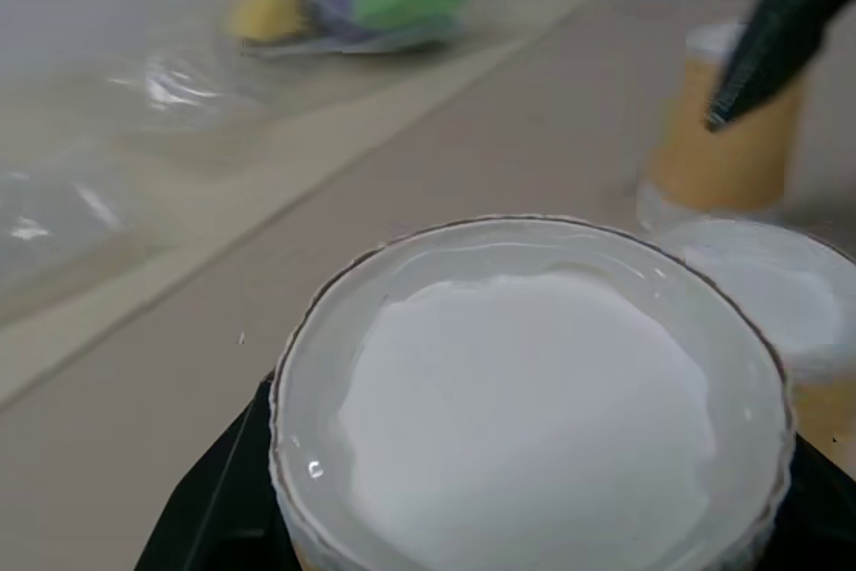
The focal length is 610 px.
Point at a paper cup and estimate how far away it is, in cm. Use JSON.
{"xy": [530, 453], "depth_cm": 6.2}
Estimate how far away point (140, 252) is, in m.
0.29
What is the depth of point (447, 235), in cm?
8.0
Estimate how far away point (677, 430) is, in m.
0.06
